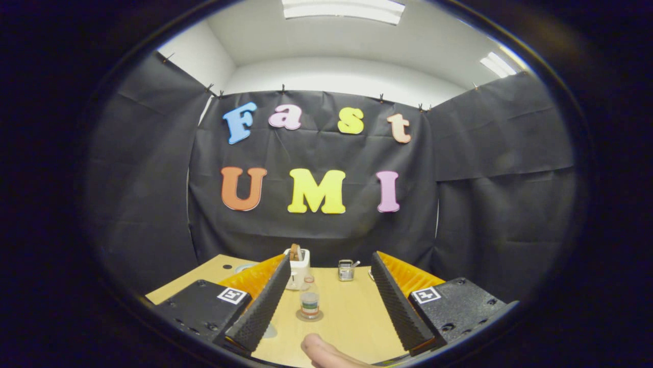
(1) What distance separates the small metal ribbed container at pixel (345,270) from the camera in cm? No need to be exact. Return JSON.
Solution: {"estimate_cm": 69}
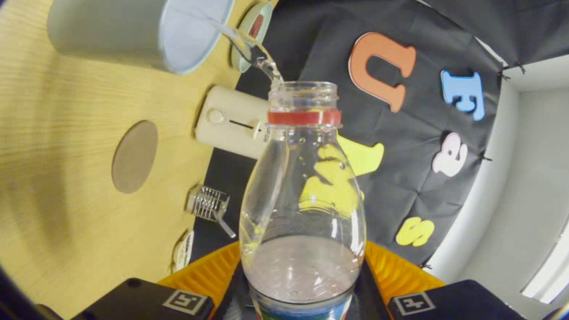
(2) What distance separates the spot at (345,296) from the camera in cm? No need to be exact. Return JSON.
Solution: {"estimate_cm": 10}
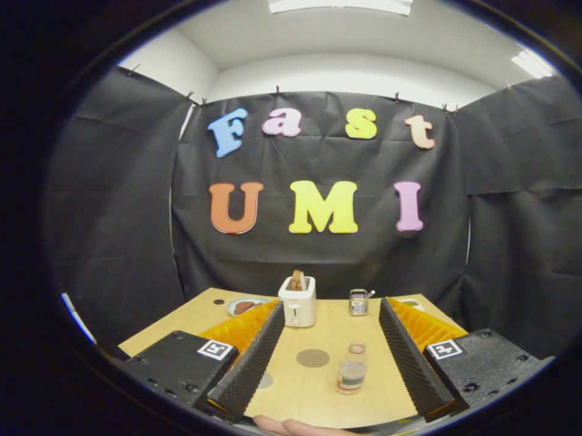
(3) What distance separates the round brown coaster at pixel (312,358) from the camera in cm? No need to be exact. Return JSON.
Solution: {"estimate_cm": 41}
